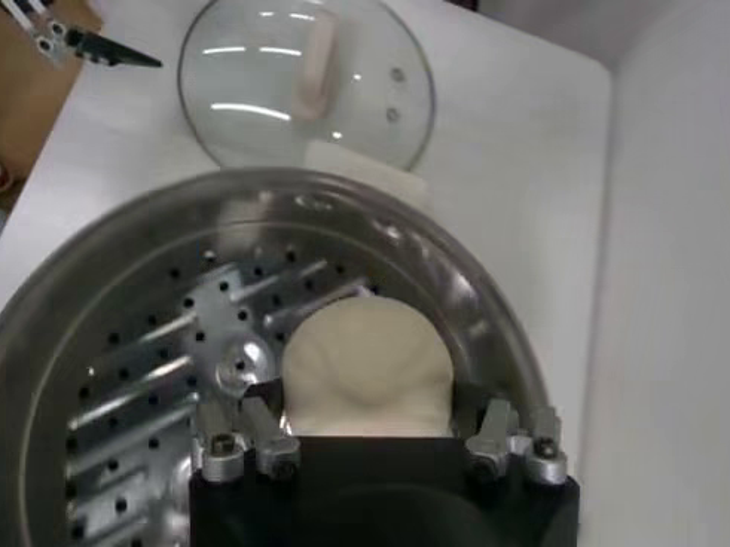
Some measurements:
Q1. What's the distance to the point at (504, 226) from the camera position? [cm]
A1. 56.3cm

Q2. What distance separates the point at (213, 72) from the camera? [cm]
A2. 53.2cm

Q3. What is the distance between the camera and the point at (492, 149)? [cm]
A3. 58.8cm

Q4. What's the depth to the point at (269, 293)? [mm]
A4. 328mm

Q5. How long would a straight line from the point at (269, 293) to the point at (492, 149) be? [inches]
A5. 14.7in

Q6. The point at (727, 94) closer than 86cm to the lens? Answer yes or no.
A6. yes

